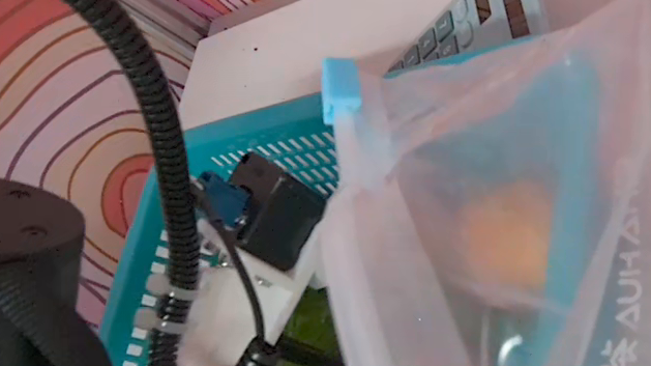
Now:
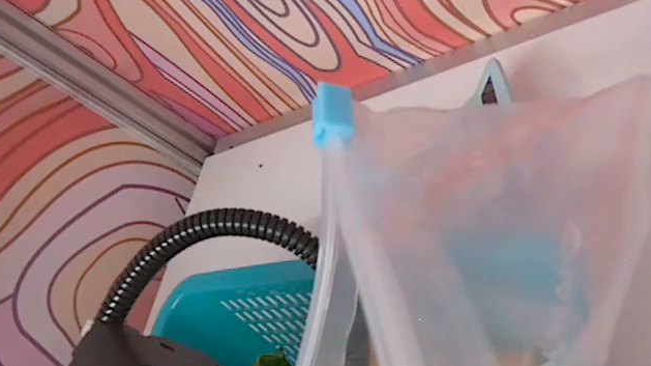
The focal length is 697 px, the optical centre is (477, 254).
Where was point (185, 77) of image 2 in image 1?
out of view
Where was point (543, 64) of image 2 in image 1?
out of view
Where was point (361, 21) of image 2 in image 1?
out of view
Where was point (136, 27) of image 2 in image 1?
out of view
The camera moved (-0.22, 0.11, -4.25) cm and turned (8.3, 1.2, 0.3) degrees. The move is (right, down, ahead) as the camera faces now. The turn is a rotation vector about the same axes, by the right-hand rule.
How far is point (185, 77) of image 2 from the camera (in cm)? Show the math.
In image 1: out of view, so can't triangulate
Depth: about 76.3 cm
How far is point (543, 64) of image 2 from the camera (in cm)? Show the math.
In image 1: out of view, so can't triangulate
Depth: about 53.0 cm
